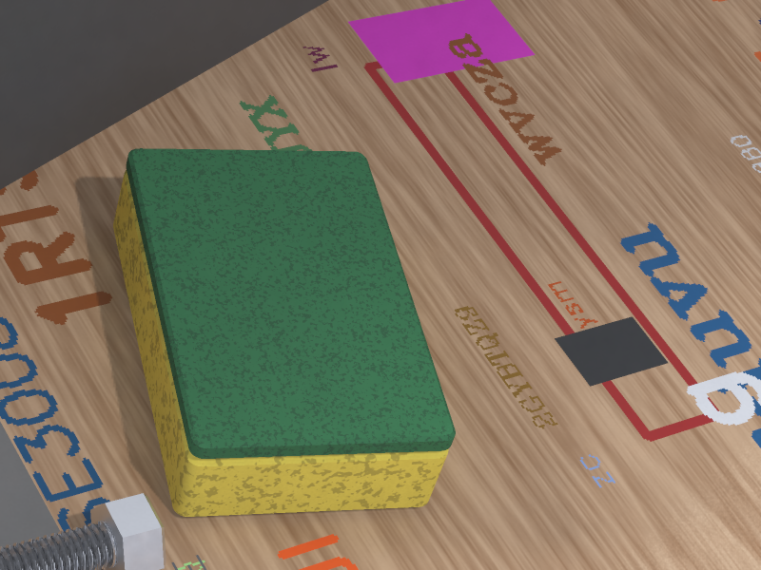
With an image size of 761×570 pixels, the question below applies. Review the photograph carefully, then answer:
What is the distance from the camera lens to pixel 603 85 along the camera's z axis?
71.5 centimetres

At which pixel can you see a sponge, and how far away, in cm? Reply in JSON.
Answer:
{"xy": [277, 333], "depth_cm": 56.1}

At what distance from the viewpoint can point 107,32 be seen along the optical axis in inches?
24.03

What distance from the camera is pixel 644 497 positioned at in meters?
0.593

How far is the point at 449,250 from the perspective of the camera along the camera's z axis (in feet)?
2.109

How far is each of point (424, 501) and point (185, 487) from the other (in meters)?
0.065

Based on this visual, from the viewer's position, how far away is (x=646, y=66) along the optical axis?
728 millimetres

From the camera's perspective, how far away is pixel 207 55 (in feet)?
2.190

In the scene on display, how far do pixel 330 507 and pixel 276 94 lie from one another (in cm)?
16.2

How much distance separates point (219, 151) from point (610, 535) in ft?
0.488

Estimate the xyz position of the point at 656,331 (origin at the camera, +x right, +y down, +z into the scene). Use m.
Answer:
(0.080, 0.013, 0.640)

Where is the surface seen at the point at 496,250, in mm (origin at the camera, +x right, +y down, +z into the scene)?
(34, -10, 648)

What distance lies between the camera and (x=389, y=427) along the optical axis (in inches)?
21.57

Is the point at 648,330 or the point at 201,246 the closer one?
the point at 201,246

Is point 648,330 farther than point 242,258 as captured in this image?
Yes

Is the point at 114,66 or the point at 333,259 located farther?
the point at 114,66

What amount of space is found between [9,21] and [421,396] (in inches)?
5.65

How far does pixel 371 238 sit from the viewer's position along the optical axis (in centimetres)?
59.4
